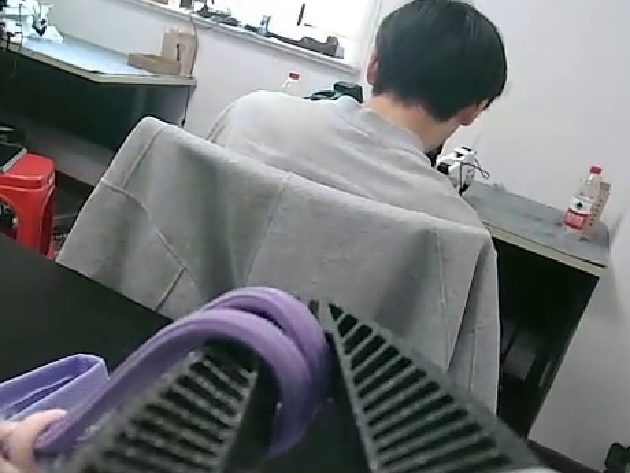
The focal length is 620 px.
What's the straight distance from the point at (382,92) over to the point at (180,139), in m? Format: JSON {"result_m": 0.328}
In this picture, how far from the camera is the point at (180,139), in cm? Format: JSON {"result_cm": 79.5}
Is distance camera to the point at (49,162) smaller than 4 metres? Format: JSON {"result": true}
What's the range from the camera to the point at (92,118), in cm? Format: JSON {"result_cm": 240.6}
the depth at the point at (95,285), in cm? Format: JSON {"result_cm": 76.5}
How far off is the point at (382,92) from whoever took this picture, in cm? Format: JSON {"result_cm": 94.0}
